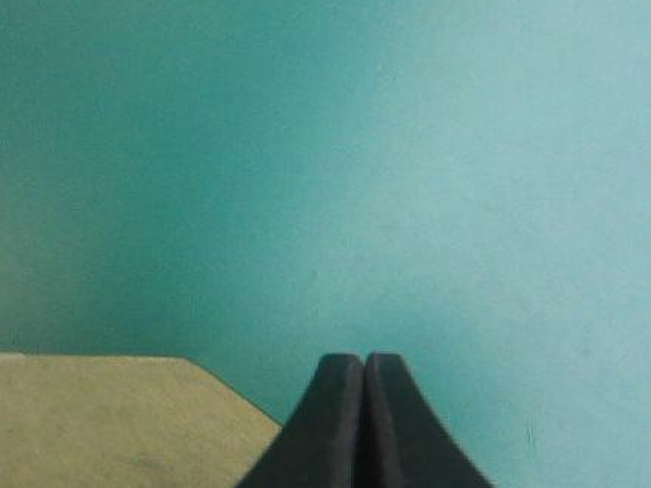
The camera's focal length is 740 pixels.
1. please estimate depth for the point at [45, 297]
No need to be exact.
Around 30 centimeters.
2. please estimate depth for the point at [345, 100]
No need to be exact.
Around 29 centimeters.
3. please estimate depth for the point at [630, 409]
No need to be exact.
Around 27 centimeters.
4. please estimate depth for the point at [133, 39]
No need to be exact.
Around 31 centimeters.
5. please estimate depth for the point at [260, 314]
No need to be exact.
Around 29 centimeters.
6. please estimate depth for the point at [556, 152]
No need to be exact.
Around 28 centimeters.
